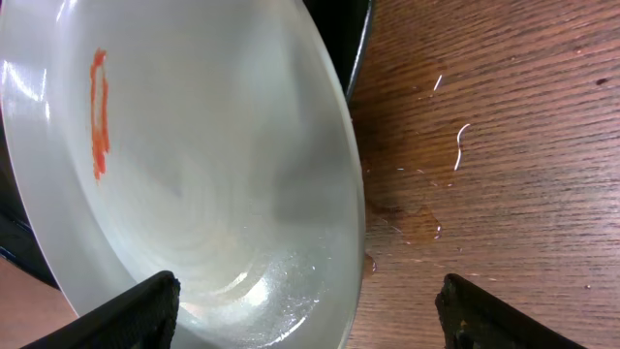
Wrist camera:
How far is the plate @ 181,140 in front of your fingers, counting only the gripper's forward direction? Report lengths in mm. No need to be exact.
53
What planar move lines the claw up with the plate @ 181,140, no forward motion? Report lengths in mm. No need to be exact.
left: 53 and up: 29
